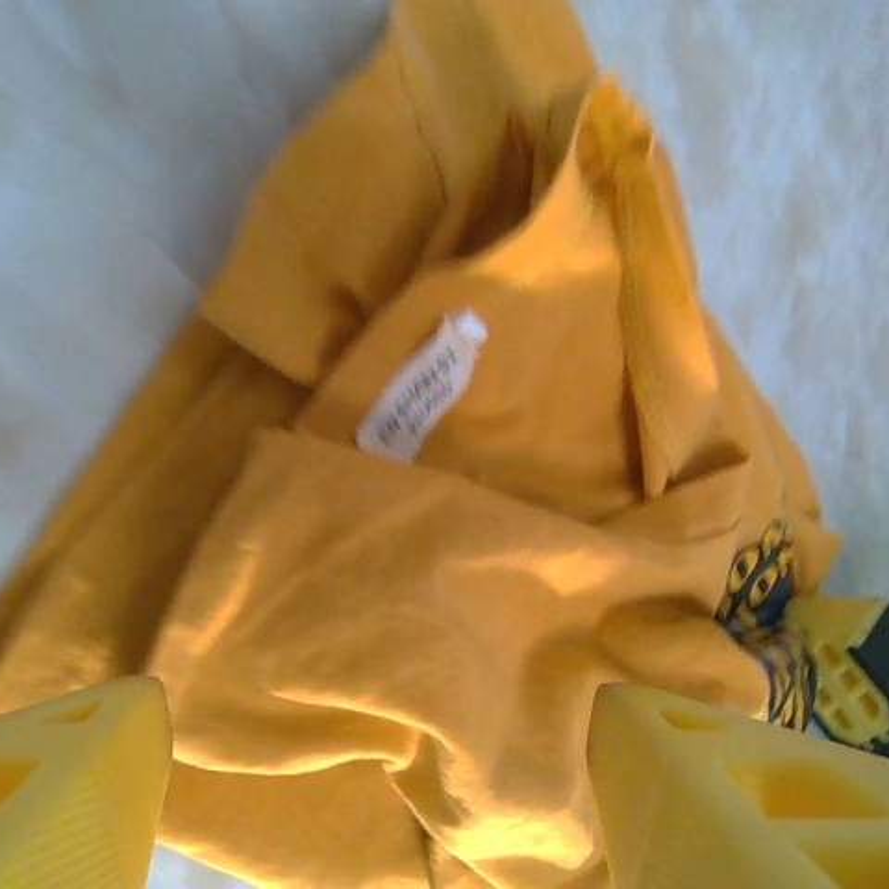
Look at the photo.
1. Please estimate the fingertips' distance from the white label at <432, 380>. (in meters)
0.105
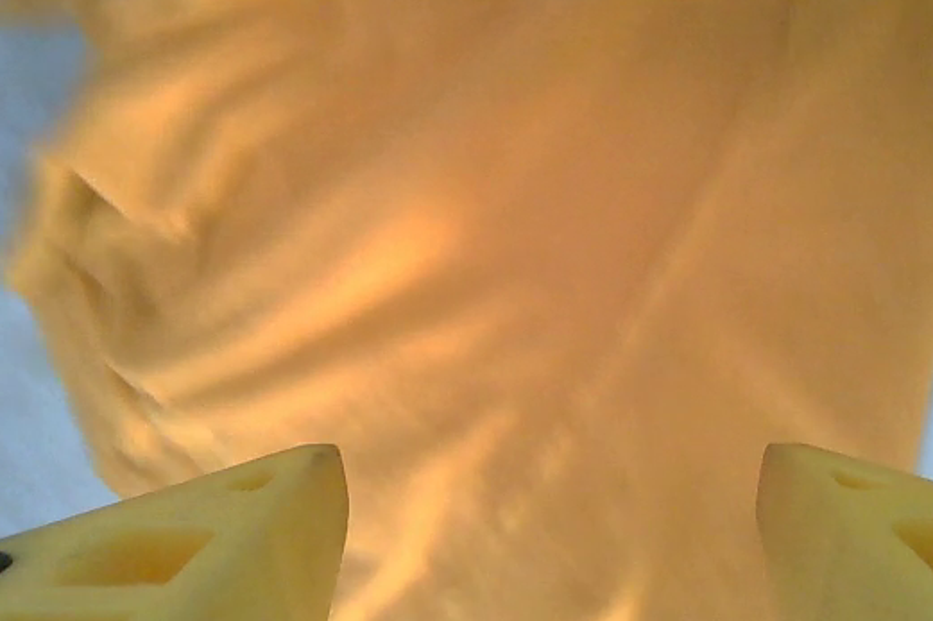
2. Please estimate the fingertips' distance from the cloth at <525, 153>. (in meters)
0.170
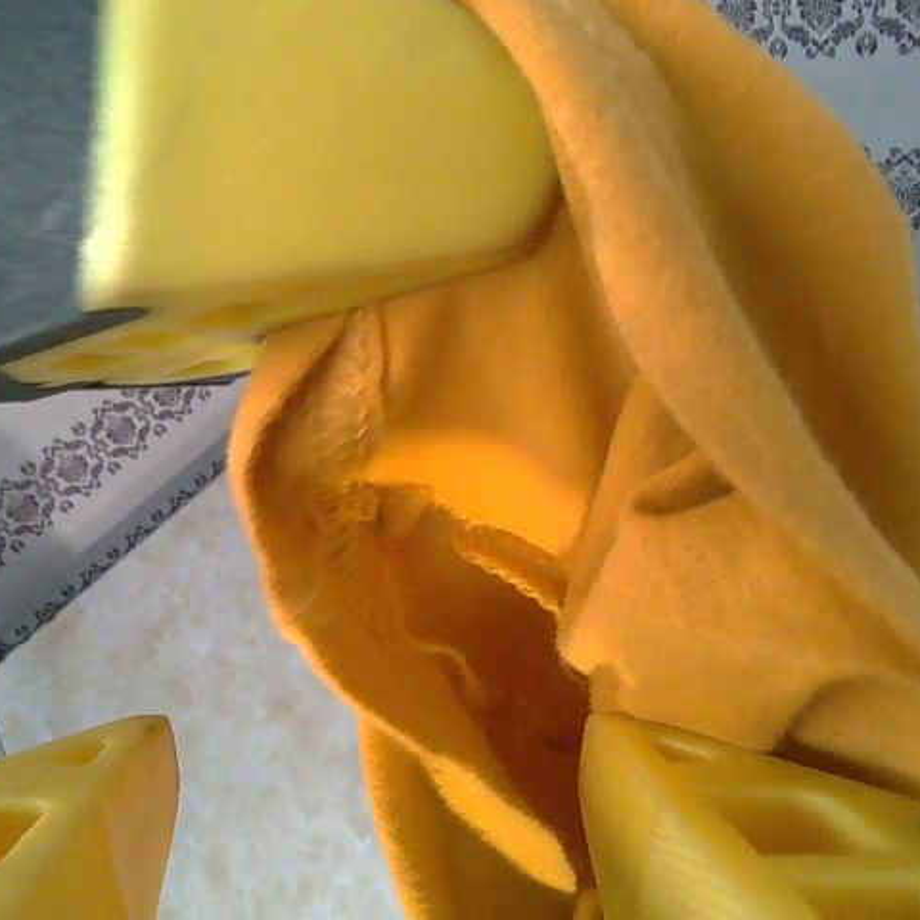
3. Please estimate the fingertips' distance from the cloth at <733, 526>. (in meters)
0.050
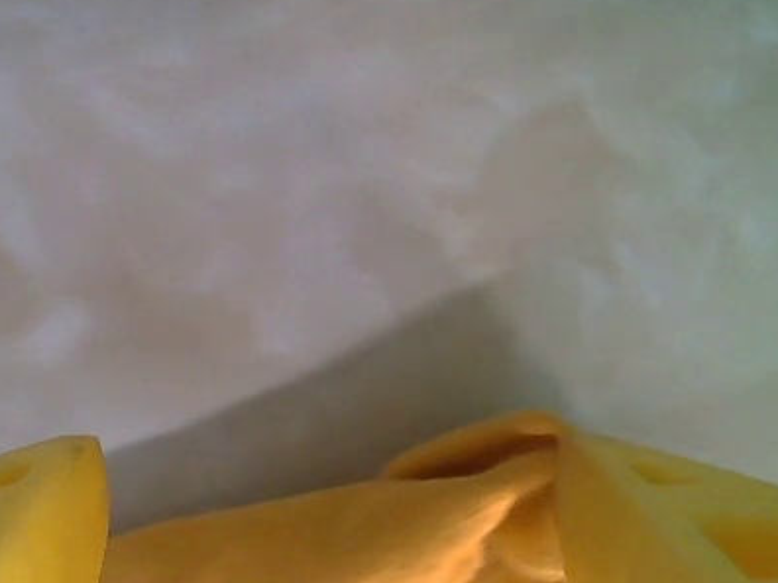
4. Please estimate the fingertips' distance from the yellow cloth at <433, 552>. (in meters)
0.054
